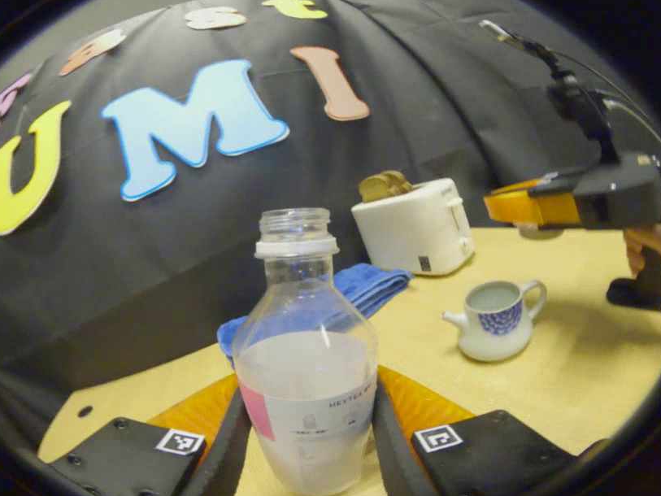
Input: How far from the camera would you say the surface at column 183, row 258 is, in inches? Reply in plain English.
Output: It's roughly 18.1 inches from the lens.
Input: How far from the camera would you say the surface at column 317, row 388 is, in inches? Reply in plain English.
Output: It's roughly 3.2 inches from the lens.
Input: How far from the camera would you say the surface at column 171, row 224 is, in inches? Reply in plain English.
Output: It's roughly 17.6 inches from the lens.
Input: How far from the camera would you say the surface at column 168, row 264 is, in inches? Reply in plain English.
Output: It's roughly 17.7 inches from the lens.
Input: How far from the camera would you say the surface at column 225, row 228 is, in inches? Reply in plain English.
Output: It's roughly 19.3 inches from the lens.
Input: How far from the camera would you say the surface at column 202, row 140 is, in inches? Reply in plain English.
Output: It's roughly 17.9 inches from the lens.
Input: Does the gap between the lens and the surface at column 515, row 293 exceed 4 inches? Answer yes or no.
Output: yes
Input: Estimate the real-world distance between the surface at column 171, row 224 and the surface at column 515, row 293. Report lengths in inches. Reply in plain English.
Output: Looks like 22.5 inches.
